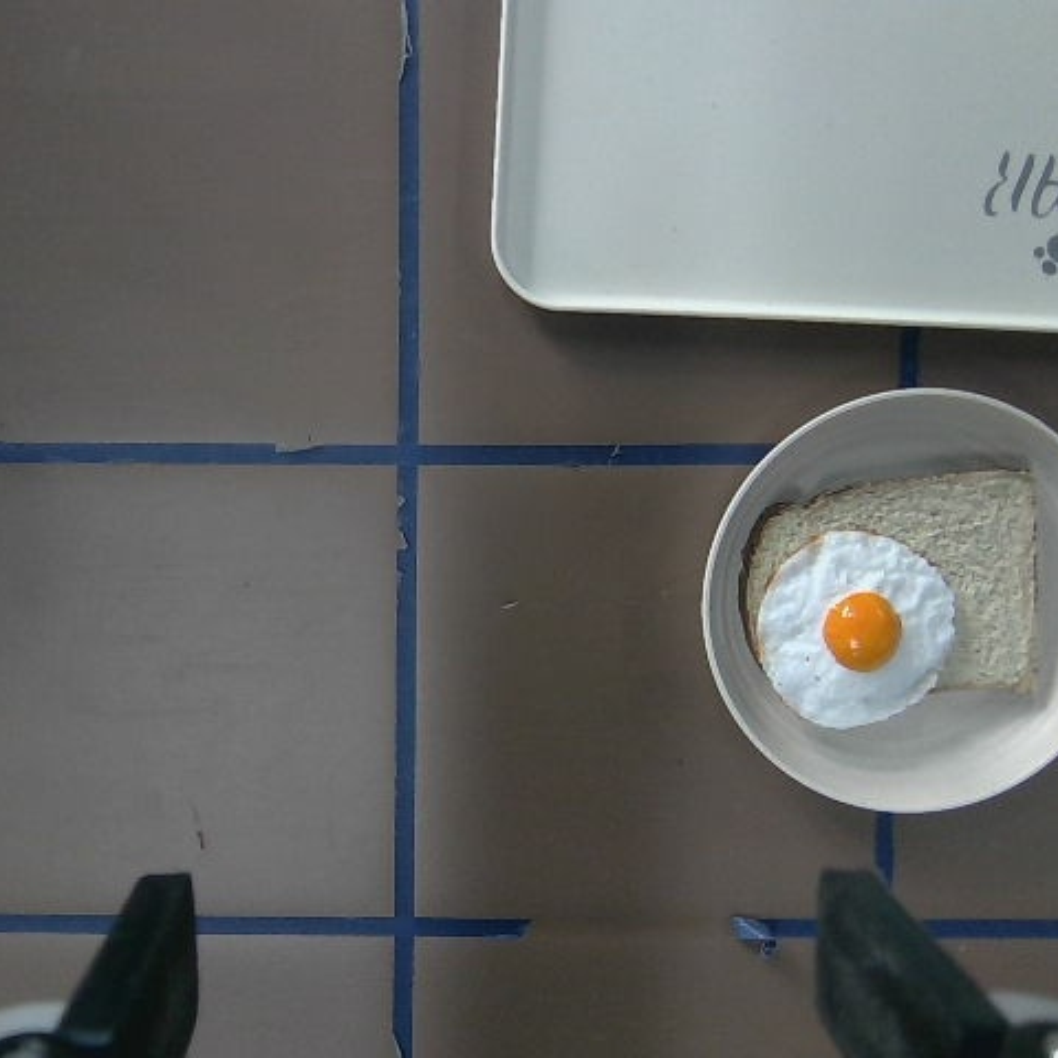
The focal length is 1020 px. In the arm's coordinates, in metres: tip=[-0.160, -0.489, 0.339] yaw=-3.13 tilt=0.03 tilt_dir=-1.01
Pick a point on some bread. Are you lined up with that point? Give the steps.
Bread: at (968, 523)
Going straight down, the gripper lands at: (454, 591)
Gap right in the picture ≈ 0.240 m
Gap up in the picture ≈ 0.034 m
Picture right, in the arm's axes = (cos(yaw), sin(yaw)) = (cos(-3.13), sin(-3.13)) = (-1.000, -0.012)
Picture up, in the arm's axes = (-sin(yaw), cos(yaw)) = (0.012, -1.000)
Move = gap right × picture right + gap up × picture up = 0.240 × (-1.000, -0.012) + 0.034 × (0.012, -1.000) = (-0.240, -0.037) m
New position = tip + move = (-0.160, -0.489) + (-0.240, -0.037) = (-0.400, -0.526) m
Length of the move = √((-0.240)² + (-0.037)²) = 0.243 m
Lined up (within 0.02 m)? 0.243 ≥ 0.02, so no
